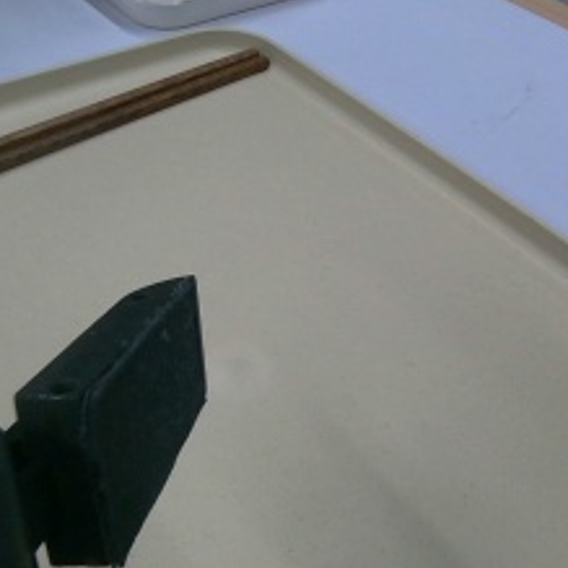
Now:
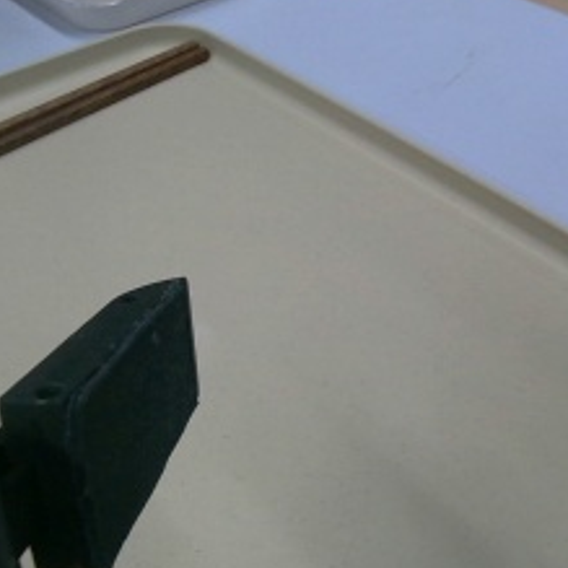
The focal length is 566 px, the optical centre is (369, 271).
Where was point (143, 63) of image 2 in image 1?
[204, 67]
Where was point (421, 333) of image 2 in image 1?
[483, 377]
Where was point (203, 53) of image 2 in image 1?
[263, 61]
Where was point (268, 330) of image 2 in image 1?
[328, 360]
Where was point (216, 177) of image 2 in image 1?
[276, 193]
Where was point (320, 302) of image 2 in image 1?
[381, 334]
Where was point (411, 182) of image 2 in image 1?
[471, 217]
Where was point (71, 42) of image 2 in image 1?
[131, 39]
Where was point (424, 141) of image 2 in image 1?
[483, 174]
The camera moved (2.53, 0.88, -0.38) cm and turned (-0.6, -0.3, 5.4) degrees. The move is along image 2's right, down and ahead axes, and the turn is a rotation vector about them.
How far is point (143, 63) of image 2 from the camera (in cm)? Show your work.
In image 1: (204, 67)
Lens distortion: small
With the camera's turn undone = (204, 67) rotated by (0.6, 0.3, -5.4) degrees = (188, 77)
Shift in x = 188 - 143 = 45 px
Pixels from centre = 188 - 369 = -181 px
Depth = (focal length * move right - pixels from centre * move ahead) / shift = (566 * 2.53 - (-181) * (-0.38)) / 45 = (1431.98 - 68.78) / 45 = 1363.2 / 45 = 30.3 cm
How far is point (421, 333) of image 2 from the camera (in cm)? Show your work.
In image 1: (483, 377)
Lens distortion: small
With the camera's turn undone = (483, 377) rotated by (0.6, 0.3, -5.4) degrees = (495, 360)
Shift in x = 495 - 421 = 74 px
Pixels from centre = 495 - 369 = 126 px
Depth = (focal length * move right - pixels from centre * move ahead) / shift = (566 * 2.53 - 126 * (-0.38)) / 74 = (1431.98 - (-47.88)) / 74 = 1479.86 / 74 = 20.0 cm
